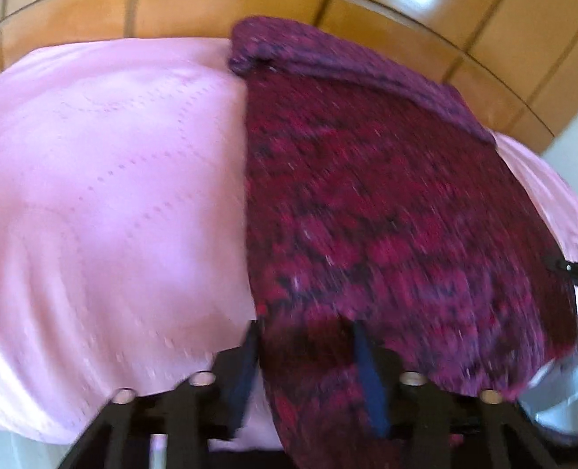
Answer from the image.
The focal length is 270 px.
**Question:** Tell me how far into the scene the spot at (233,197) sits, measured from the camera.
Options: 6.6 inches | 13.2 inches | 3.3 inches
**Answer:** 6.6 inches

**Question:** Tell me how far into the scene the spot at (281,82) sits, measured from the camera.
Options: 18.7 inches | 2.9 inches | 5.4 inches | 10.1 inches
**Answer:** 10.1 inches

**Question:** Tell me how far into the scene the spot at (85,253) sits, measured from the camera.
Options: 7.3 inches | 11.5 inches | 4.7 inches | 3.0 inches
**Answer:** 4.7 inches

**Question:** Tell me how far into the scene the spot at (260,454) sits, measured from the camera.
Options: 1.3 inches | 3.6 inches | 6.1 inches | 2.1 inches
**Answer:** 3.6 inches

